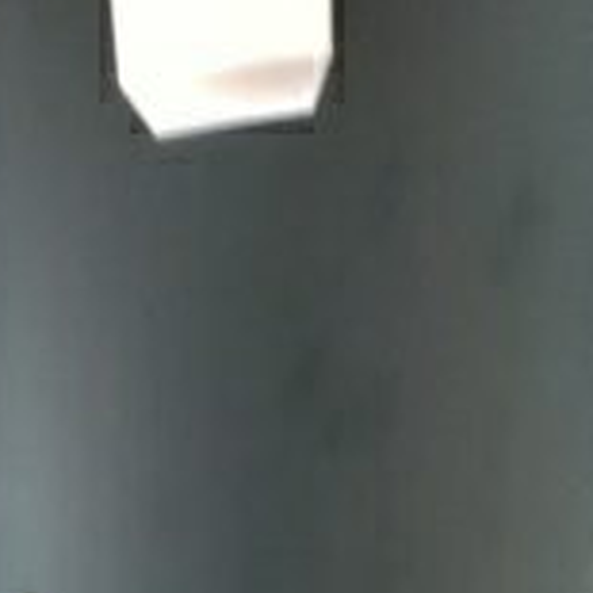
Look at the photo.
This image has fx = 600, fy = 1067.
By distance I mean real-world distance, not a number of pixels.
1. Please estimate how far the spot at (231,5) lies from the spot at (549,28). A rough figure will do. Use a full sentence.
The distance of the spot at (231,5) from the spot at (549,28) is about 8 centimetres.
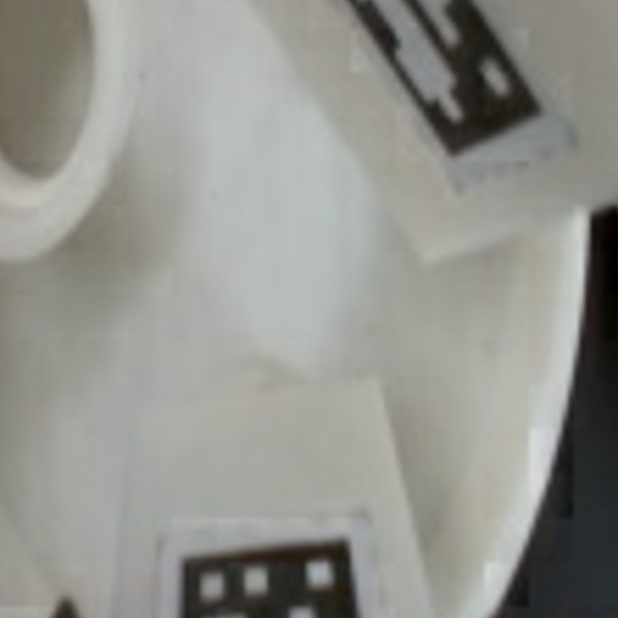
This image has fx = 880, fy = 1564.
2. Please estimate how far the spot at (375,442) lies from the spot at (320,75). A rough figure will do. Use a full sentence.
The distance of the spot at (375,442) from the spot at (320,75) is about 3 centimetres.
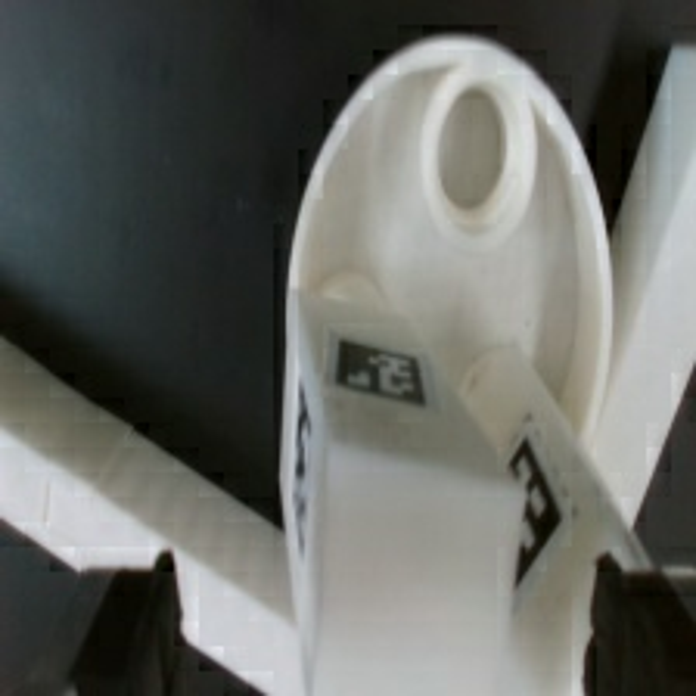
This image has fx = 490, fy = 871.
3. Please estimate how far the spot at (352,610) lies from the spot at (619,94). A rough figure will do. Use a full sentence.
The distance of the spot at (352,610) from the spot at (619,94) is about 14 centimetres.
